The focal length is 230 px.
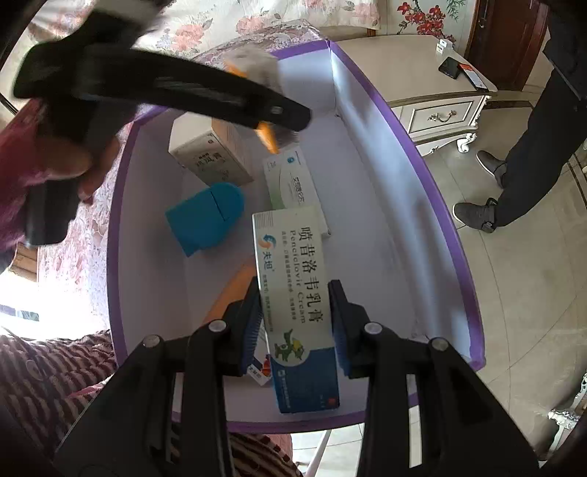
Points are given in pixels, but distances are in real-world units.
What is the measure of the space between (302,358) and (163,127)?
275 millimetres

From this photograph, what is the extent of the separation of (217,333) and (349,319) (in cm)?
5.2

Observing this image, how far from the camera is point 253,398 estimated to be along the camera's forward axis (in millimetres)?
180

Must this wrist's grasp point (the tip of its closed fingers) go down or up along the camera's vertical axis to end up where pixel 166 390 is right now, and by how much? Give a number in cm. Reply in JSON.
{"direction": "down", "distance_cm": 1.8}

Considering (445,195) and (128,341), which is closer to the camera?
(128,341)

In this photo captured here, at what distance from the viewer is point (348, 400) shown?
0.162 m

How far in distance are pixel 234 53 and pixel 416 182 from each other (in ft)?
0.467

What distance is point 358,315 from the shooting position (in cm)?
8.7

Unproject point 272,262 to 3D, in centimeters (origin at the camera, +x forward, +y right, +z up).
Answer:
(10.7, -1.1, -1.6)

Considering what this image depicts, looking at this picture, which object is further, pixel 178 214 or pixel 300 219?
pixel 178 214

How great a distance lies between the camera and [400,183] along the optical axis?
150mm

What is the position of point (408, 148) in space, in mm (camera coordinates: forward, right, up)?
(119, 68, 49)

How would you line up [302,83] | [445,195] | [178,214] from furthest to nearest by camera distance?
1. [445,195]
2. [302,83]
3. [178,214]

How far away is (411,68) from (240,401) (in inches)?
38.30

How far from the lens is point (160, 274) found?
0.203m

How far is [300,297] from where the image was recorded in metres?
0.103

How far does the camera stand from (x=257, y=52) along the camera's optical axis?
0.351 ft

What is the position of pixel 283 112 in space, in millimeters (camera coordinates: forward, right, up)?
(118, -7, 67)

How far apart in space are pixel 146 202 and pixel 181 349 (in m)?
0.198

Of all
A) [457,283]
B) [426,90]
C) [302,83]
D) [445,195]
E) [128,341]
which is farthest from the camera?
[445,195]

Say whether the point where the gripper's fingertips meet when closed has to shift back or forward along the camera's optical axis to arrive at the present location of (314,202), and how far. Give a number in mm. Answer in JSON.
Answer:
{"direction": "forward", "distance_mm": 88}

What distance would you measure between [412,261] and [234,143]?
205mm

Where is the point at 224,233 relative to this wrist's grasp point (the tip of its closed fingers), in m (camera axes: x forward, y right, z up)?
(0.072, -0.067, 0.032)

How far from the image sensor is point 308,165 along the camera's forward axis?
0.825 ft

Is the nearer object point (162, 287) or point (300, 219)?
point (300, 219)

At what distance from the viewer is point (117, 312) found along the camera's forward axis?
13.0 cm

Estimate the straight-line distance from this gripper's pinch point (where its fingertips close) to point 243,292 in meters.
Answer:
0.071
